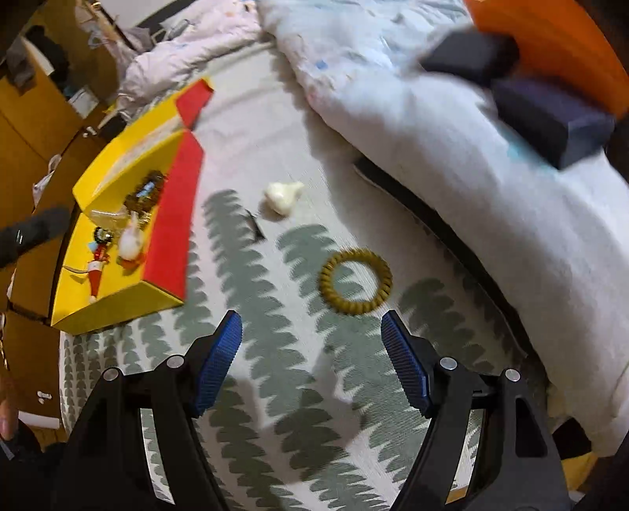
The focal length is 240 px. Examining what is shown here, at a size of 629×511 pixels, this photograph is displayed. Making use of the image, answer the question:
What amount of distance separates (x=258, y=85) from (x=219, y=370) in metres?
0.476

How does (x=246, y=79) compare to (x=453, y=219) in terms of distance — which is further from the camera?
(x=246, y=79)

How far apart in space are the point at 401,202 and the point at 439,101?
110 mm

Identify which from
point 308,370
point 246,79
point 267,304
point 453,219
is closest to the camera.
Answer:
point 453,219

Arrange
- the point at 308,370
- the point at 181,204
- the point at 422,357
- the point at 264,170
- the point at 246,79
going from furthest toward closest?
the point at 246,79 > the point at 264,170 > the point at 181,204 > the point at 308,370 > the point at 422,357

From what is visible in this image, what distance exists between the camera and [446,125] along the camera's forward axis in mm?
124

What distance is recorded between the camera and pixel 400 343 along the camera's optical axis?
9.0 cm

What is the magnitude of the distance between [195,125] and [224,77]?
0.842 feet

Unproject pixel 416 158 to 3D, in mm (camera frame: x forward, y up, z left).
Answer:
(146, 64, -72)

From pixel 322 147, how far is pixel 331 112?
4.7 centimetres

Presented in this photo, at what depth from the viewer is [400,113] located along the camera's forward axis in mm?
156

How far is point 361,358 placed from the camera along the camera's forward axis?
0.163 m

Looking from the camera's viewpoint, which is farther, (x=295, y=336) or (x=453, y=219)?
(x=295, y=336)

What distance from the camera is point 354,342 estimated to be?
0.557ft

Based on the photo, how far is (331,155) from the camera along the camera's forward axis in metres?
0.264

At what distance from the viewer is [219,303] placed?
0.204m

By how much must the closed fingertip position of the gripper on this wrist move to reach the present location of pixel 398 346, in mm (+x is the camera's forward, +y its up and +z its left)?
(-37, -3, -36)

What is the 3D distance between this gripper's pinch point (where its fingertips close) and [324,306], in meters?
0.058

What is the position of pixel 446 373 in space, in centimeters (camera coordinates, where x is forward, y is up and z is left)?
(6.5, -4.1, -4.6)

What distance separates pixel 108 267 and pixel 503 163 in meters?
0.466

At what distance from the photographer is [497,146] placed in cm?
10.0

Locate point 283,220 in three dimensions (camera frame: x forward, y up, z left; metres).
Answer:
(0.233, 0.031, 0.026)

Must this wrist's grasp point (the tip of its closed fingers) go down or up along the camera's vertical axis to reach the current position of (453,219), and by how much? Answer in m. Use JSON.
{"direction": "up", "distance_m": 0.058}

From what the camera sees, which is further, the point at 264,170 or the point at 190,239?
the point at 264,170

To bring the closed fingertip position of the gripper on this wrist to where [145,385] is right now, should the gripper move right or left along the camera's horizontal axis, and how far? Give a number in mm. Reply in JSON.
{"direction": "left", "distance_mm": 60}

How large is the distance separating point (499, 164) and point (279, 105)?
1.101ft

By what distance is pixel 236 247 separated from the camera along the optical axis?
0.744ft
